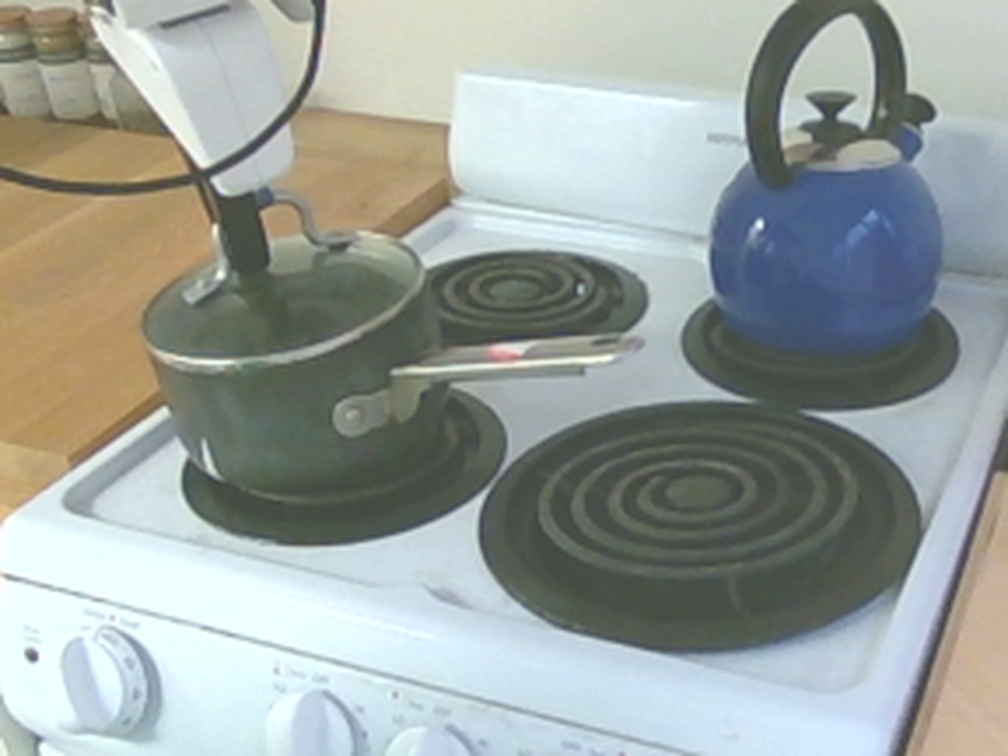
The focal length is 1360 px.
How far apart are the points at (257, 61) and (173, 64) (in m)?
0.03
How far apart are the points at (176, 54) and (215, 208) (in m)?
0.14
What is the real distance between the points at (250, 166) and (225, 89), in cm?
3.5
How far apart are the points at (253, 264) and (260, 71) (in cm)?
16.8
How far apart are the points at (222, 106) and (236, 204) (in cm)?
12.5
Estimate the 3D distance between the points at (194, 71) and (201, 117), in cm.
1.9
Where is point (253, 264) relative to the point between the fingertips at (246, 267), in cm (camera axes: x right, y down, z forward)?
0.6, -0.1, -0.8
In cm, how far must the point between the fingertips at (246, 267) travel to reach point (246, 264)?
1.1
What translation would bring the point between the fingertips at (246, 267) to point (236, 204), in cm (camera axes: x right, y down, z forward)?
0.8, -2.5, -4.1
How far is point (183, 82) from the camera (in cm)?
56.1
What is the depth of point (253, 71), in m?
0.57
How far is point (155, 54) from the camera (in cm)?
55.6
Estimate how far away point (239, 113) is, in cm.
57.8
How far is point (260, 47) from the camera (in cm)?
57.2
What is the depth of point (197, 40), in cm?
56.1
